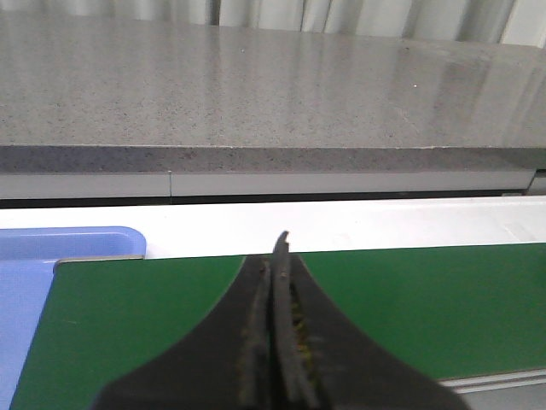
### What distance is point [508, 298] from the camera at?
16.1 inches.

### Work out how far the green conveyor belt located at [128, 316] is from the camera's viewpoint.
13.8 inches.

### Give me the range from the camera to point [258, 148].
22.1 inches.

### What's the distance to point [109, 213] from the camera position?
22.1 inches.

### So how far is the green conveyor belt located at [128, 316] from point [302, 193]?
13.6 inches.

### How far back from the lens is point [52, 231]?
18.6 inches.

